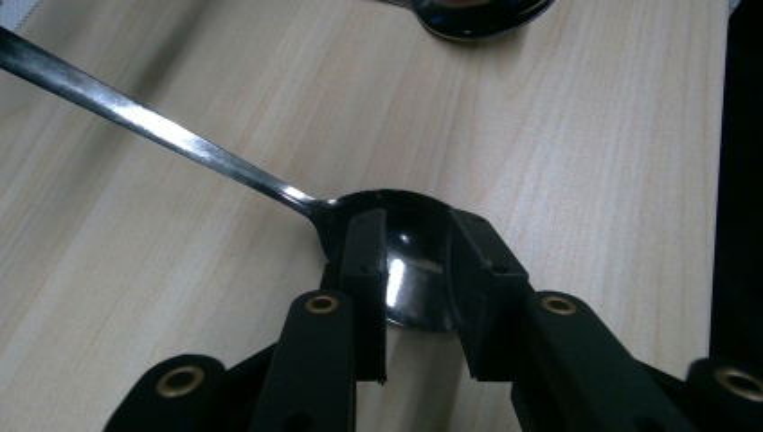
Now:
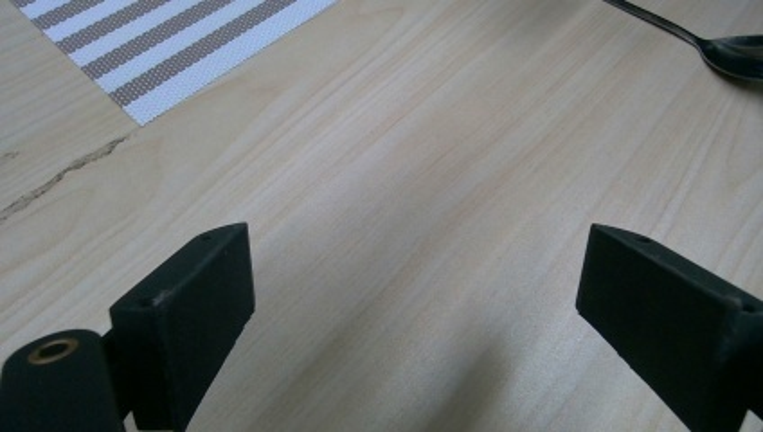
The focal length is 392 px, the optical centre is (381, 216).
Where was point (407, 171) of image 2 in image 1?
[60, 364]
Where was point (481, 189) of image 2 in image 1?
[162, 348]
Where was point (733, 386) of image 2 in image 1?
on the gripper
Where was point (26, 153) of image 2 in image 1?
out of view
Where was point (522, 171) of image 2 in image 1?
[213, 295]
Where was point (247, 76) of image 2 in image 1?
out of view
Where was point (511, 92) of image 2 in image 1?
[186, 177]
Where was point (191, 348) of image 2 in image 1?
on the gripper
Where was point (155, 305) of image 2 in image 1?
on the gripper
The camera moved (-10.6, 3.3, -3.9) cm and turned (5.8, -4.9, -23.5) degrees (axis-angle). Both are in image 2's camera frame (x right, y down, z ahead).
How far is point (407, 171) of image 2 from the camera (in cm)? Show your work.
Same point in image 1: (60, 364)
Lens distortion: small
Without the rotation = (60, 364) rotated by (-5.8, 4.9, 23.5) degrees = (67, 268)
Shift in x = 67 - 407 = -340 px
Pixels from centre = 67 - 381 = -314 px
Depth = (focal length * move right - pixels from centre * move ahead) / shift = (392 * (-10.6) - (-314) * (-3.9)) / (-340) = (-4155.2 - 1224.6) / (-340) = -5379.8 / (-340) = 15.8 cm
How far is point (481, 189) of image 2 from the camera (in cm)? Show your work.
Same point in image 1: (162, 348)
Lens distortion: small
Without the rotation = (162, 348) rotated by (-5.8, 4.9, 23.5) degrees = (157, 294)
Shift in x = 157 - 481 = -324 px
Pixels from centre = 157 - 381 = -224 px
Depth = (focal length * move right - pixels from centre * move ahead) / shift = (392 * (-10.6) - (-224) * (-3.9)) / (-324) = (-4155.2 - 873.6) / (-324) = -5028.8 / (-324) = 15.5 cm
